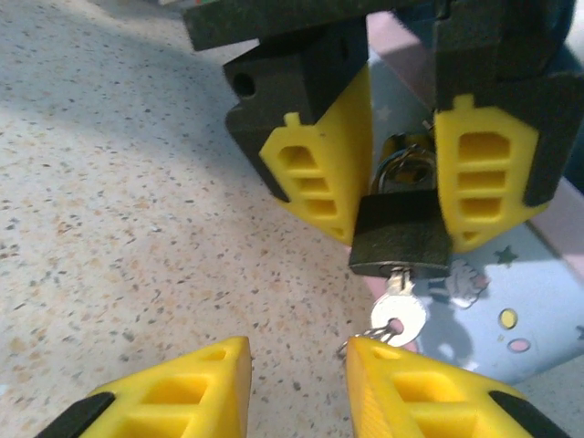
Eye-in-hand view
The surface at <112, 92> vs the small dark padlock located at <400, 232>, which is nearer the lens?
=> small dark padlock located at <400, 232>
The key located at <401, 315> vs the surface at <231, 288>, which is nearer the lens?
=> key located at <401, 315>
The surface at <103, 265> vs the surface at <304, 137>, which is nearer the lens?
=> surface at <304, 137>
The surface at <343, 252> vs the surface at <401, 293>, which is nearer the lens?
=> surface at <401, 293>
Distance of the surface at <205, 336> from the lens (inches)? Round it.
=> 6
how far away is the key located at <401, 315> from the surface at <112, 92>
Answer in inches. Round it.
=> 8
